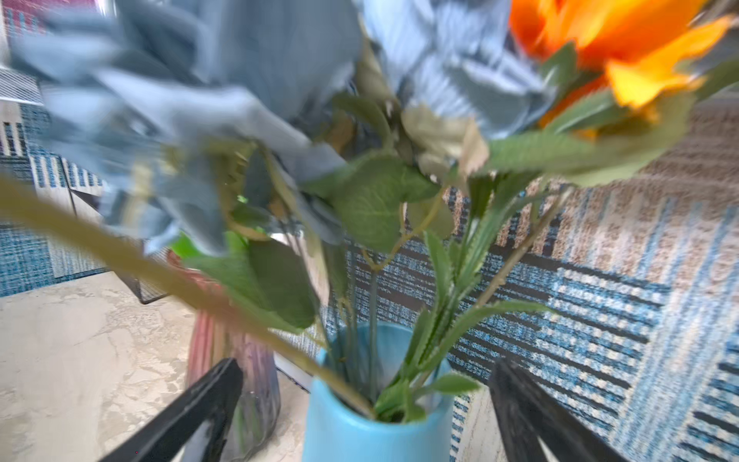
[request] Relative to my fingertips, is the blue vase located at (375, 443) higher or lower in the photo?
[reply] lower
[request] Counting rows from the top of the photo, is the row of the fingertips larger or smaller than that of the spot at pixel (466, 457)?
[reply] smaller
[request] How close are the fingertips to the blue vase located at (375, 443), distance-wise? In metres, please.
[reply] 0.040 m
